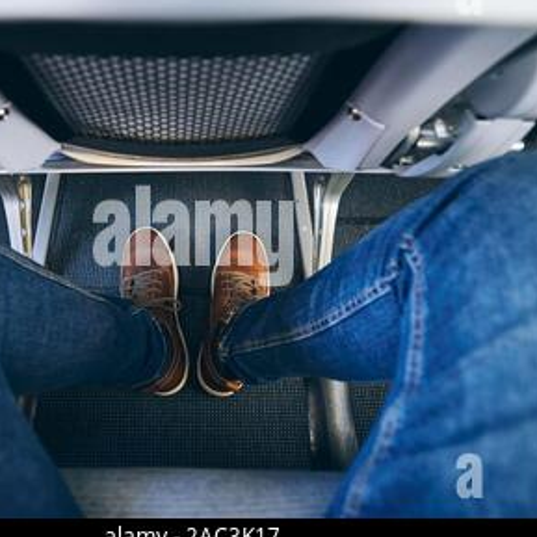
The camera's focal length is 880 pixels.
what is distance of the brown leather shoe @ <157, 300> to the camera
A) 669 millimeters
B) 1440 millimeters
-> B
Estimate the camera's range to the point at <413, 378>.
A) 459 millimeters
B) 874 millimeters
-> B
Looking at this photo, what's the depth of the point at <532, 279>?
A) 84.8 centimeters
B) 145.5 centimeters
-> A
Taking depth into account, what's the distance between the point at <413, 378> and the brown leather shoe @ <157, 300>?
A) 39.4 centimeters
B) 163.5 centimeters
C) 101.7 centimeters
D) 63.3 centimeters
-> D
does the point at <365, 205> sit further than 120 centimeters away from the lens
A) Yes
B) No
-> A
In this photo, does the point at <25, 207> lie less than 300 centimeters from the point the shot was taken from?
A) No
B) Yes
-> B
